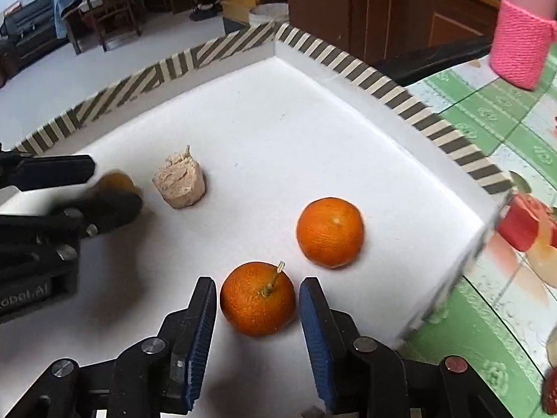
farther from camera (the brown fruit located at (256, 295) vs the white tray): the white tray
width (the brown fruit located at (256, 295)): 3 centimetres
